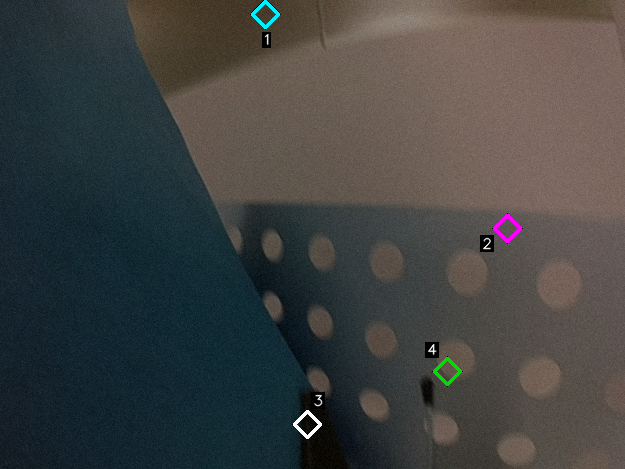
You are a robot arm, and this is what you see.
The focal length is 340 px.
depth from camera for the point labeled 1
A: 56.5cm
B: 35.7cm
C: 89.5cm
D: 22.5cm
A
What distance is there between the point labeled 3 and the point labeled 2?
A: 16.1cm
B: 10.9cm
B
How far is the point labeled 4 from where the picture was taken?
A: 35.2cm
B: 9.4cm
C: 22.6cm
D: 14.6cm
D
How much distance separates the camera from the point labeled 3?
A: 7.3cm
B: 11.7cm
A
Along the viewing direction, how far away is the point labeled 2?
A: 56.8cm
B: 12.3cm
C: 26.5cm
B
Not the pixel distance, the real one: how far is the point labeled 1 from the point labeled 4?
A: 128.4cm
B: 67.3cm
B
